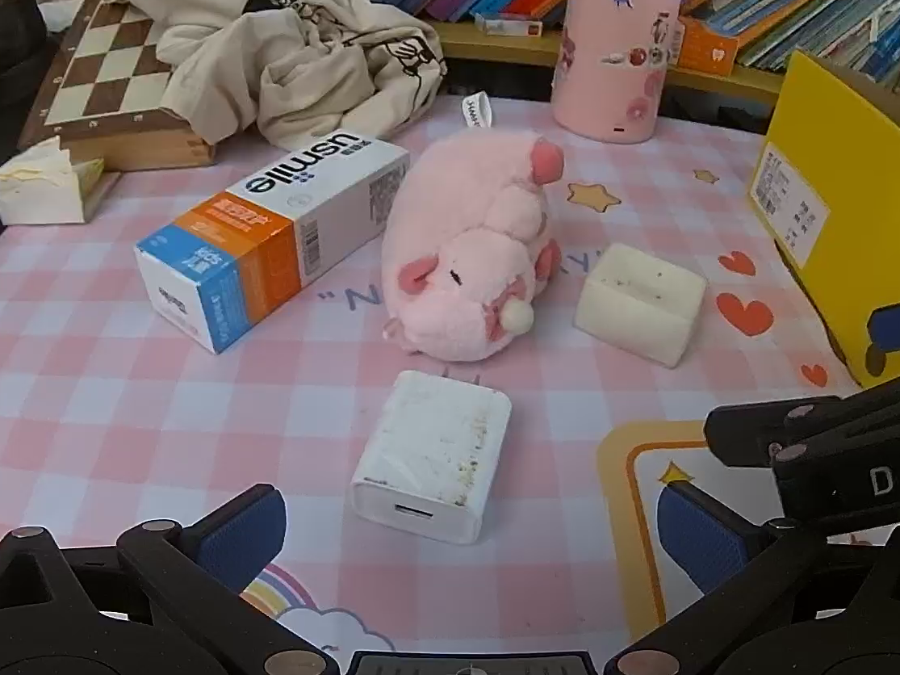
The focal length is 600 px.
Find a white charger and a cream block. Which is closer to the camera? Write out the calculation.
White charger: pixel (430, 457), depth ≈ 19.2 cm
Cream block: pixel (640, 303), depth ≈ 25.7 cm
Compare the depths: 19.2 < 25.7
Closer: white charger
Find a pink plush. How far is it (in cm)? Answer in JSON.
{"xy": [473, 263], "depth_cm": 23.1}
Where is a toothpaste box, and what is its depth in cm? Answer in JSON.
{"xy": [271, 239], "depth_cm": 25.1}
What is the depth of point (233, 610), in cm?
6.9
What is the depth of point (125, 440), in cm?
21.3
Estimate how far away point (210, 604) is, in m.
0.070
